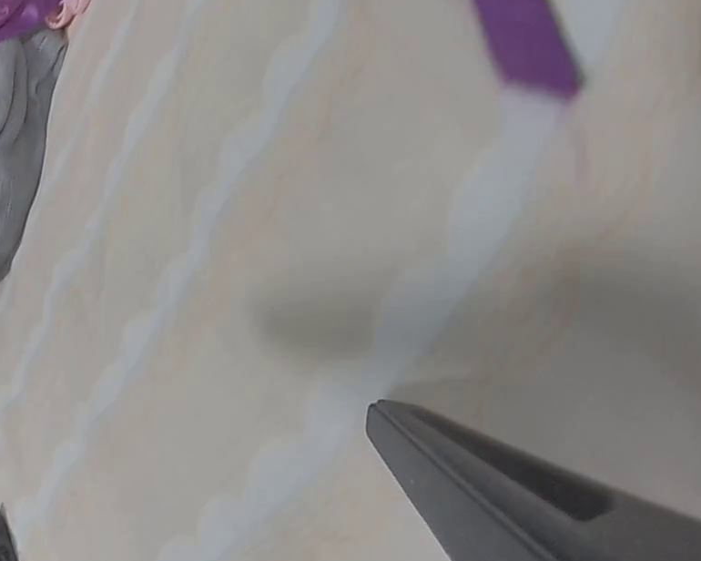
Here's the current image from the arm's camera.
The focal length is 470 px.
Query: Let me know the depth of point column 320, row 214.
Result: 13.0 cm
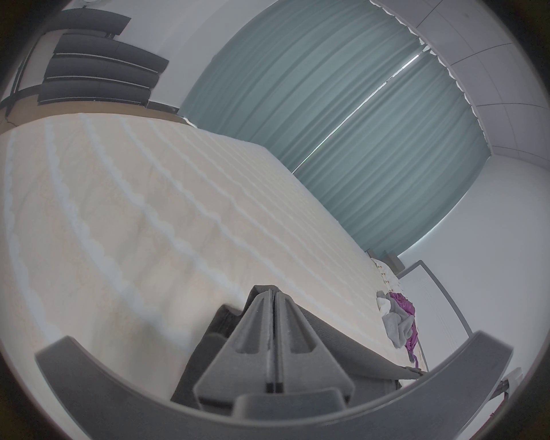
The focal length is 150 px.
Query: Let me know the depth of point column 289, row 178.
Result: 97.2 cm
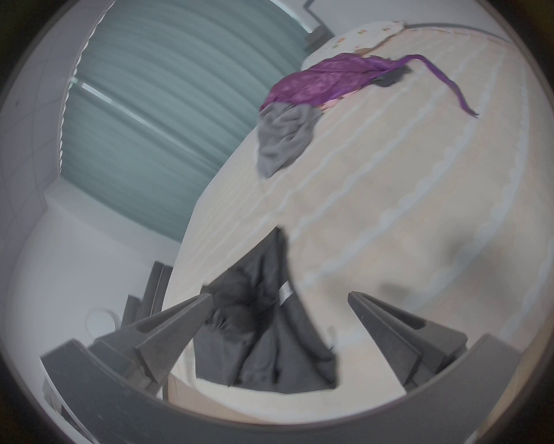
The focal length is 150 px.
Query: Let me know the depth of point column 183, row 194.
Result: 174.0 cm
